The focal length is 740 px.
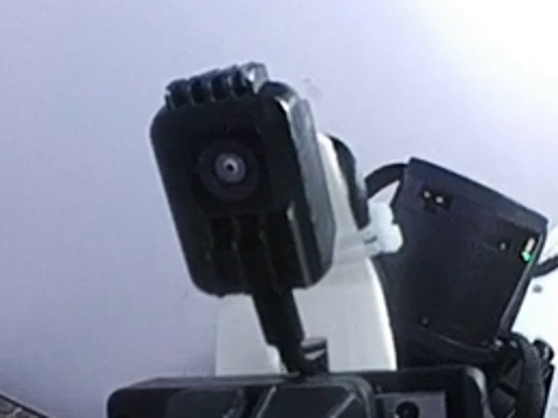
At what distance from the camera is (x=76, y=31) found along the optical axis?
0.719m

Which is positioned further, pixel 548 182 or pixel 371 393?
pixel 548 182

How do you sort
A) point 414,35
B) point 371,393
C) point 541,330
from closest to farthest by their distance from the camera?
point 371,393 → point 541,330 → point 414,35

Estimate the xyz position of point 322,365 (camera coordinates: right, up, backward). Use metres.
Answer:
(0.012, -0.042, -0.195)

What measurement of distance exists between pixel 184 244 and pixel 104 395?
633mm

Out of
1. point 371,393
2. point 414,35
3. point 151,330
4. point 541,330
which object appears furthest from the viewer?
point 151,330

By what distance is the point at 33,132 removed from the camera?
738 millimetres

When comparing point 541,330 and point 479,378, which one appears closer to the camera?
point 479,378

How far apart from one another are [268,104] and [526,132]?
1.869 feet

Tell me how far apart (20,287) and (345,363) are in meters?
0.636

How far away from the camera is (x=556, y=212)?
2.240 ft

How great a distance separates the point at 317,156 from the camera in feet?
0.561

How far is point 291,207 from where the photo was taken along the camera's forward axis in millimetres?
170

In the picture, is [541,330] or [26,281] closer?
[541,330]

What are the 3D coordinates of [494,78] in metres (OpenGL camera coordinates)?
(0.204, 0.123, -0.674)

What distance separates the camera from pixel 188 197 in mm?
176

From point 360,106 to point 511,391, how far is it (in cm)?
44.1

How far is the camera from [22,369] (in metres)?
0.772

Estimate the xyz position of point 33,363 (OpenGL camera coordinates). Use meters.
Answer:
(-0.269, -0.168, -0.769)

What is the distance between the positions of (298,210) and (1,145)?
65.1 cm

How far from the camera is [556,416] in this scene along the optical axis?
1.495ft

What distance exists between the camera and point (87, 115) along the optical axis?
729 mm

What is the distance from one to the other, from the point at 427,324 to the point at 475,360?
22 mm
